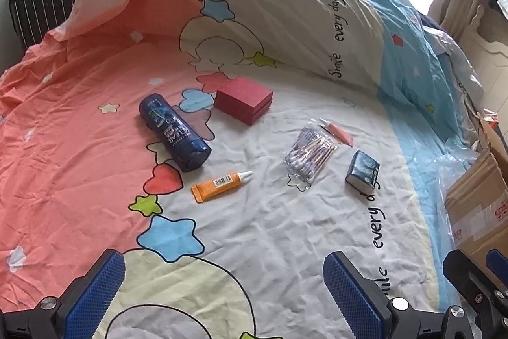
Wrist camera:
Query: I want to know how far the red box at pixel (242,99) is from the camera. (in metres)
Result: 0.320
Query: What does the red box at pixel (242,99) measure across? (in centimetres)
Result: 7.3
